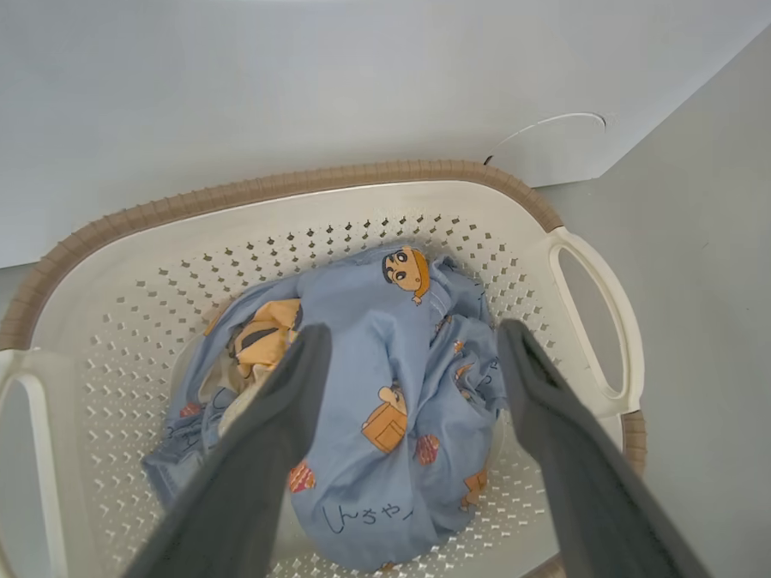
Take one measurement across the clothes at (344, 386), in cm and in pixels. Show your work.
Real span ≈ 16.8 cm
Edge pixels: (298, 518), (394, 246)
Span in pixels = √((394 - 298)² + (518 - 246)²) = 288 px
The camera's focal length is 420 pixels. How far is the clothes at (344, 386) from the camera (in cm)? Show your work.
Distance = focal length × real span / span in pixels = 420 × 16.8 / 288 = 24.5 cm
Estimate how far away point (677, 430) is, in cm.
37.6
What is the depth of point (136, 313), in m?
0.229
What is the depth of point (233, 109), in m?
0.193
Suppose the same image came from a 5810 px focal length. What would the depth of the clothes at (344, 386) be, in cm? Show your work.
Distance = focal length × real span / span in pixels = 5810 × 16.8 / 288 = 338.9 cm
